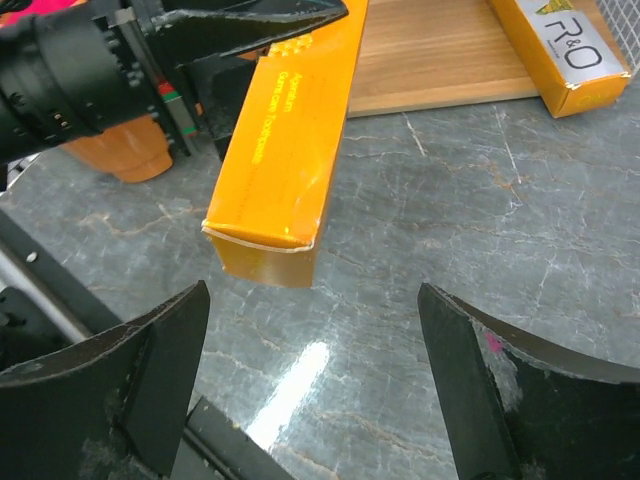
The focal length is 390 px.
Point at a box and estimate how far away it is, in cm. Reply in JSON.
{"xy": [263, 224], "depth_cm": 13.9}
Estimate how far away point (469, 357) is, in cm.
10.2
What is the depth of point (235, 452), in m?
0.296
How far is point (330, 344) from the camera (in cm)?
31.5
